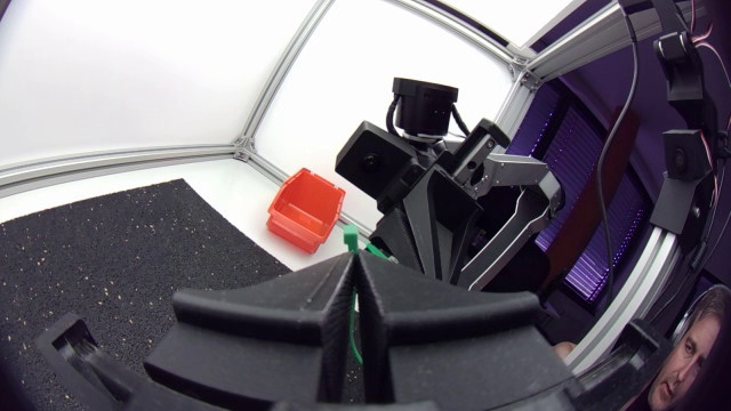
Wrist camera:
Distance from camera to the point at <327, 50>: does it exceed 60 inches? Return a boolean. False
Which of the point at <351, 257> and the point at <247, 126> is the camera farther from? I think the point at <247, 126>.
Work out how far the point at <351, 257> is from the point at <205, 125>. Looks like 29.6 inches.
What's the camera depth reading for the point at <205, 125>? 26.1 inches.
